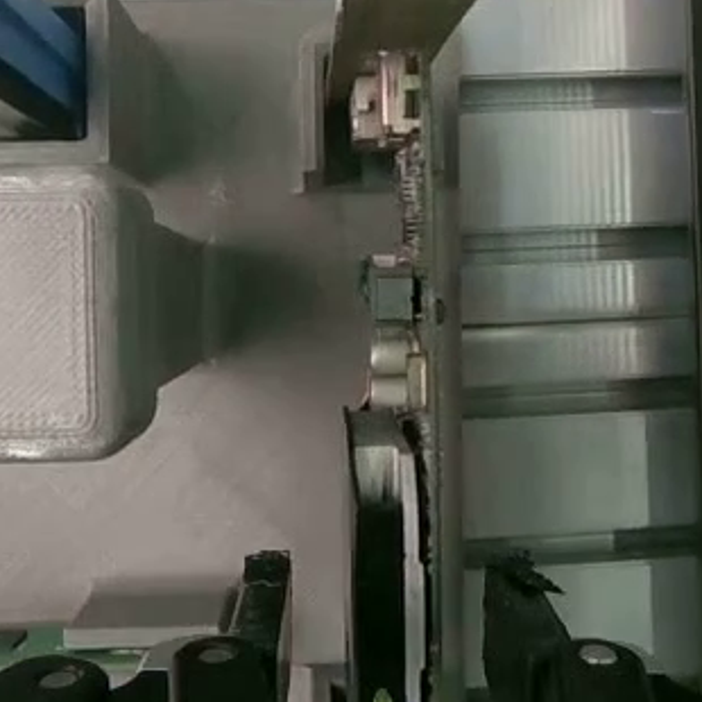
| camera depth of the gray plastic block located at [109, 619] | 8.2 inches. |
